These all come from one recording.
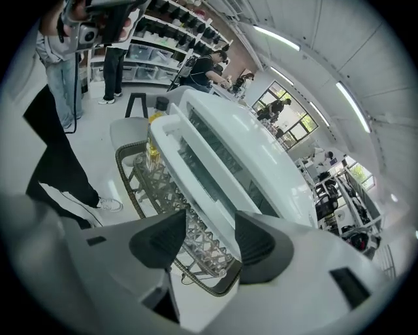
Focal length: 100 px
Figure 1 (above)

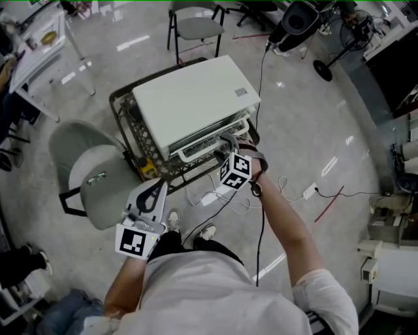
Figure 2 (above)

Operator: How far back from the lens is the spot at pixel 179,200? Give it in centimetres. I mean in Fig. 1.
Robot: 31.7 centimeters
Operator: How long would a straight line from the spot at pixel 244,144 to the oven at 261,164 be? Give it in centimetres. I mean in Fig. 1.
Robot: 3.8 centimeters
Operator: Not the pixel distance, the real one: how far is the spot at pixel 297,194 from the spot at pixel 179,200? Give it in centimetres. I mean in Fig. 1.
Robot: 33.3 centimeters
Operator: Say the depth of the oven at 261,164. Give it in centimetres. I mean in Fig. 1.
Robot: 13.3 centimeters
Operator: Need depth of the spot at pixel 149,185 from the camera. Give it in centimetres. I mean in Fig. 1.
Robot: 29.1 centimeters
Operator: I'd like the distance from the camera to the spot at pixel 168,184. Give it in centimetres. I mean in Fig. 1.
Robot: 32.8 centimeters
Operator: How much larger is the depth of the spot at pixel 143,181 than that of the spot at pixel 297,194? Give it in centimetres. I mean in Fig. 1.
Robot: 12.5 centimeters
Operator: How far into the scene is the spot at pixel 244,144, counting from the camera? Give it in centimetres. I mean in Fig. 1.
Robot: 13.7 centimeters
